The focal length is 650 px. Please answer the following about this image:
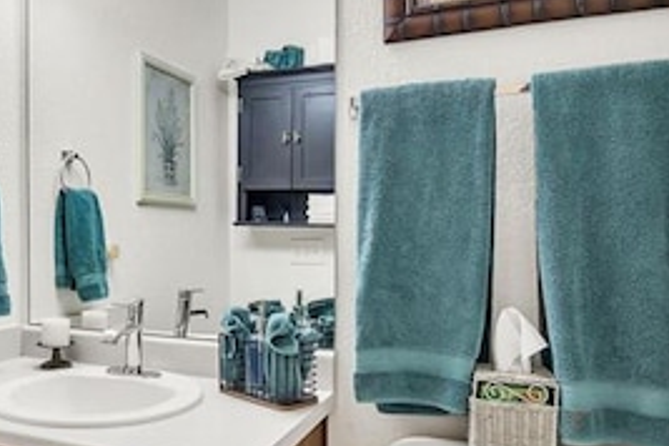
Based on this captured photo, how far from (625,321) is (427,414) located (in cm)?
43

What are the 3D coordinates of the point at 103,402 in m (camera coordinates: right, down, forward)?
(-0.58, 0.45, 1.56)

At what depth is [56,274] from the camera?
1817 millimetres

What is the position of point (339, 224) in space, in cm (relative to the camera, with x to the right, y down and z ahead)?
(0, 0, 161)

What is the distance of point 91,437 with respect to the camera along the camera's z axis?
1.15m

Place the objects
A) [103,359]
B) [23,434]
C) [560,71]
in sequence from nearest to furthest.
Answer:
[23,434]
[560,71]
[103,359]

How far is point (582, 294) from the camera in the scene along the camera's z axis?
1.39 m

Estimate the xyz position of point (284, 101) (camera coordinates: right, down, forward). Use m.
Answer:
(-0.14, -0.30, 1.66)

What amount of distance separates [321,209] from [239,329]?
0.36 meters

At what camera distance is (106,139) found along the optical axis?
5.91ft

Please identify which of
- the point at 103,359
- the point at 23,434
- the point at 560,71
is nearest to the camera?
the point at 23,434

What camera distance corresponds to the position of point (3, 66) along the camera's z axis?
5.84 feet

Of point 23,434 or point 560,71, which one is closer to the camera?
point 23,434

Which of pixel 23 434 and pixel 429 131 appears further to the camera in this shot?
pixel 429 131

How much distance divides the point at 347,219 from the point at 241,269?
0.99 feet

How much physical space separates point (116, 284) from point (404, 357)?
33.1 inches

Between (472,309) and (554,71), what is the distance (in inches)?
20.2

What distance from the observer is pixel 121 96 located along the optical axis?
179cm

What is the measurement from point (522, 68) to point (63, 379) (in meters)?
1.30

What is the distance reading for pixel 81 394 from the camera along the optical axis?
1.57 meters

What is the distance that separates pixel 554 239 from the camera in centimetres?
140

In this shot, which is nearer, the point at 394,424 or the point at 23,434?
the point at 23,434

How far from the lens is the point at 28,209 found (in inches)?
72.6
